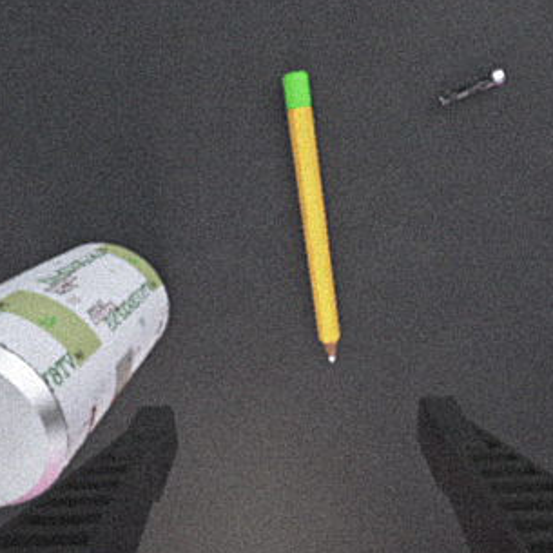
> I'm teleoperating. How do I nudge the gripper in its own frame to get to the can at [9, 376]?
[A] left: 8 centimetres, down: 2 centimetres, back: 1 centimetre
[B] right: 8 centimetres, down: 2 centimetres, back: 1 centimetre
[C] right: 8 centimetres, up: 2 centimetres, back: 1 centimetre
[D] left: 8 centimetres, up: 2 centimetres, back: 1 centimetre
[D] left: 8 centimetres, up: 2 centimetres, back: 1 centimetre
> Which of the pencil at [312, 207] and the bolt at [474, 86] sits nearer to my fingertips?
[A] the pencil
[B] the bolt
[A] the pencil
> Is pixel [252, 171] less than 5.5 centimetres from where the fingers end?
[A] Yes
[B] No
[B] No
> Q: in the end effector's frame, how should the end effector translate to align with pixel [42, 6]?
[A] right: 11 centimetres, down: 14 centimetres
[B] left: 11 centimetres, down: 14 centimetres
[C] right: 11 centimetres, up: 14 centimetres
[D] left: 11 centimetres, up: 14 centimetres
[D] left: 11 centimetres, up: 14 centimetres
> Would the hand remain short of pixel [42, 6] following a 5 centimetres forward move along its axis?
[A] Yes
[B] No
[A] Yes
